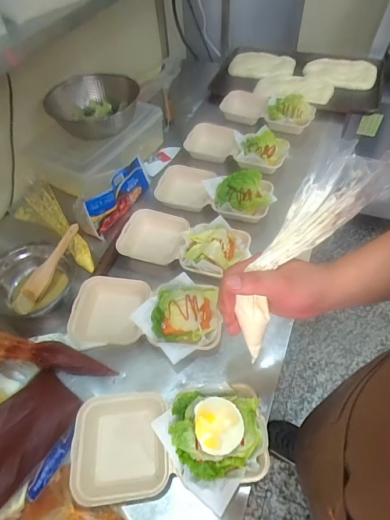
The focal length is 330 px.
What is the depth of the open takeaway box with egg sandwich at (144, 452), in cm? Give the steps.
Opposite edges: (71, 447), (269, 459)
Actual span ≈ 31.9 cm
Apparent span = √((269 − 71)² + (459 − 447)²) = 198 px
Depth = focal length × actual span ÷ apparent span = 330 × 31.9 ÷ 198 = 53.2 cm
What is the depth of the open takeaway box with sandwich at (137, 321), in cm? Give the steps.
Opposite edges: (71, 310), (221, 333)
Actual span ≈ 31.5 cm
Apparent span = √((221 − 71)² + (333 − 310)²) = 152 px
Depth = focal length × actual span ÷ apparent span = 330 × 31.5 ÷ 152 = 68.4 cm
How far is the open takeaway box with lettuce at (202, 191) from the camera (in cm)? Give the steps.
Opposite edges: (157, 183), (270, 204)
Actual span ≈ 31.7 cm
Apparent span = √((270 − 157)² + (204 − 183)²) = 115 px
Depth = focal length × actual span ÷ apparent span = 330 × 31.7 ÷ 115 = 91.0 cm
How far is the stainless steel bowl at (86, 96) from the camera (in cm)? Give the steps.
Opposite edges: (42, 102), (137, 102)
Actual span ≈ 26.6 cm
Apparent span = 137 − 42 = 95 px
Depth = focal length × actual span ÷ apparent span = 330 × 26.6 ÷ 95 = 92.4 cm
